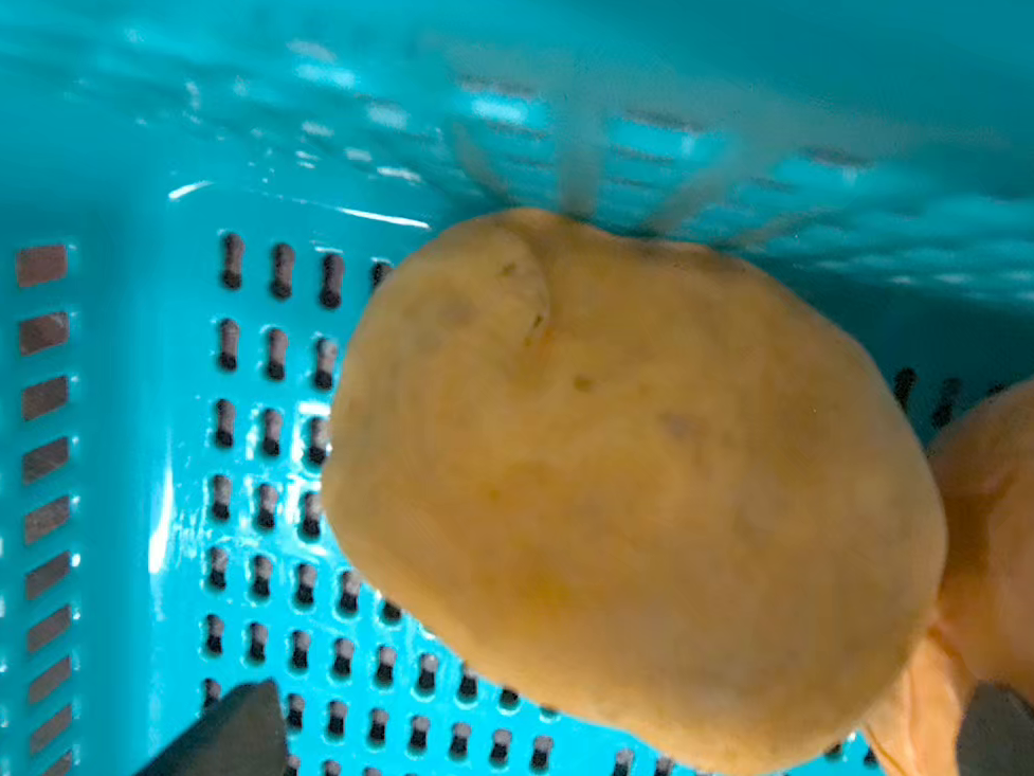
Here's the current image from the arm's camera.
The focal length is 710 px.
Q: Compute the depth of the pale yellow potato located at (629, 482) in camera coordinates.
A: ~3.2 in
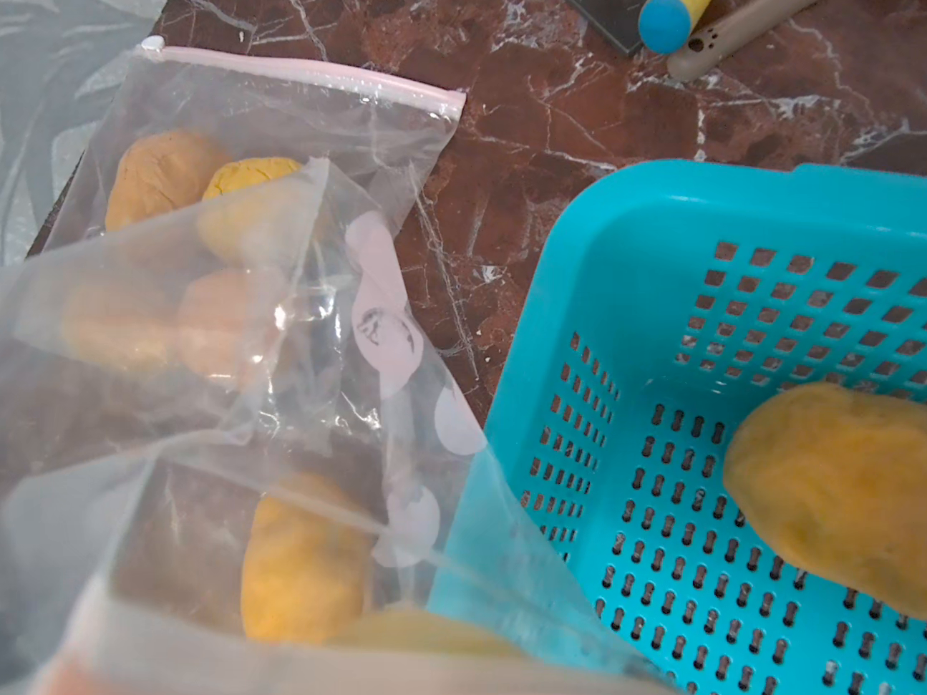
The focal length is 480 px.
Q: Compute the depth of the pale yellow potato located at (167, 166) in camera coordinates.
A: ~11.4 in
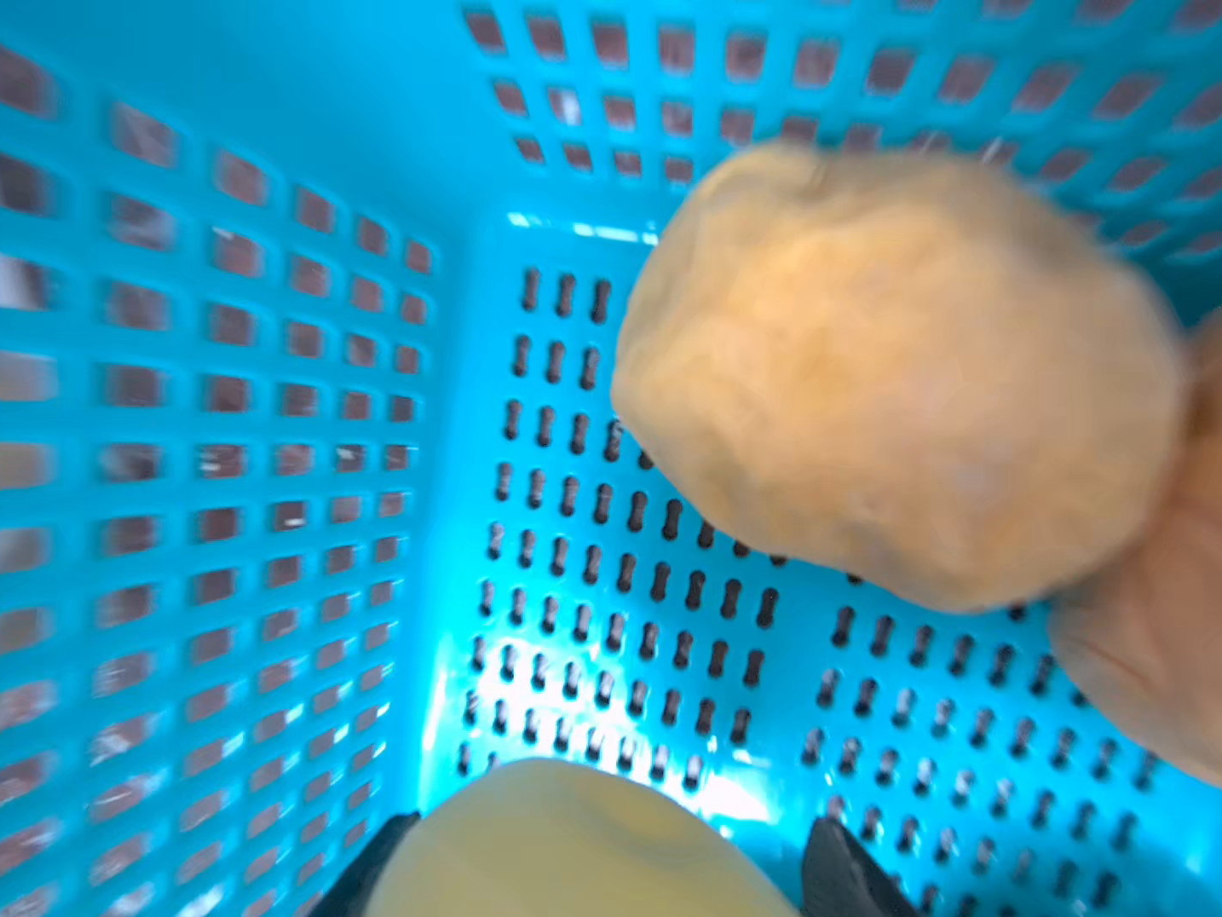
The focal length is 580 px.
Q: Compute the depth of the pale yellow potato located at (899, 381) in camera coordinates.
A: ~3.1 in
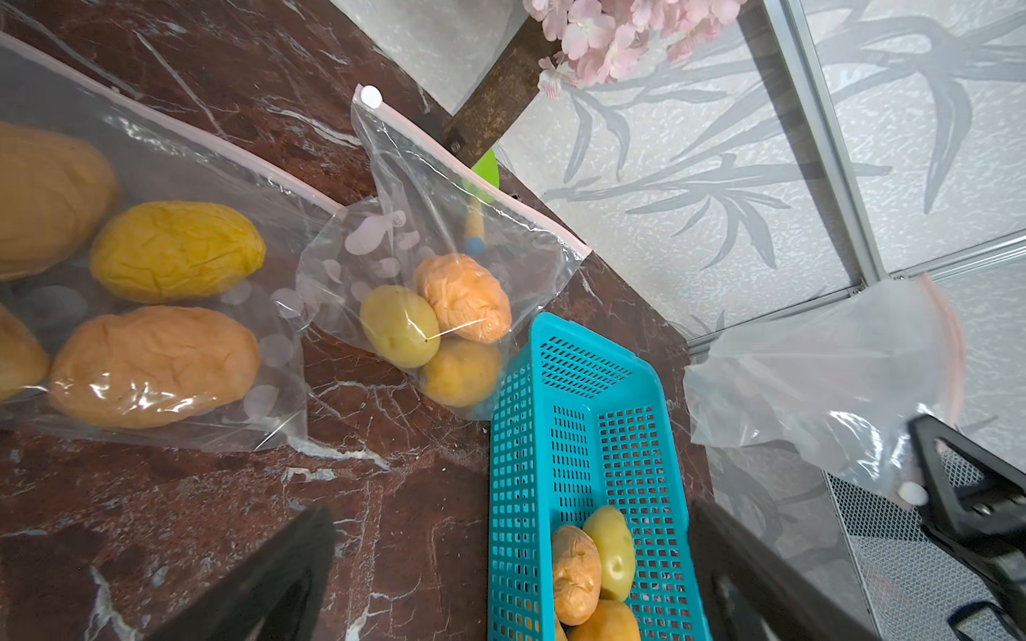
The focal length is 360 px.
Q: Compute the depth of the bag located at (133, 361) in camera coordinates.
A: ~7.3 in
